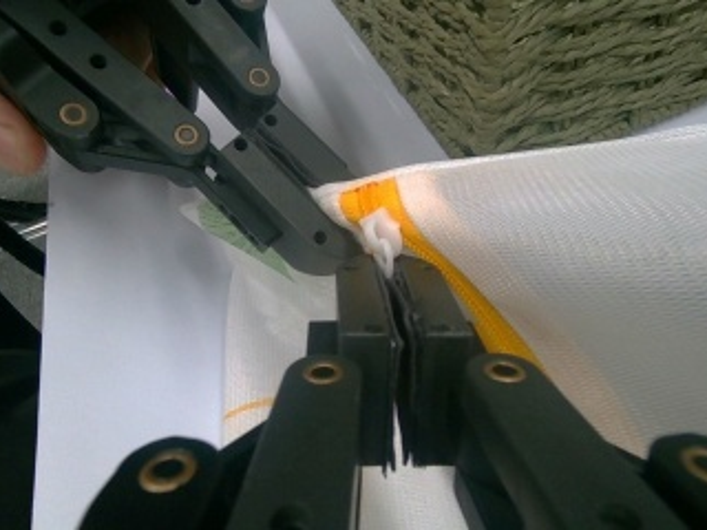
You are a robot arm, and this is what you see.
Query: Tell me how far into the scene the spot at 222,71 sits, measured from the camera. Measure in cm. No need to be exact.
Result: 11
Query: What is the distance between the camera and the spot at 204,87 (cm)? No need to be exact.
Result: 12
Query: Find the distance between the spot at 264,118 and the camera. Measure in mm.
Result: 118
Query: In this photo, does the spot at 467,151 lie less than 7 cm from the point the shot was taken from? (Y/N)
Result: N.
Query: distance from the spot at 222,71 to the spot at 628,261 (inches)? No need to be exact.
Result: 4
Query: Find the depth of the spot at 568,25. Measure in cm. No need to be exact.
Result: 13
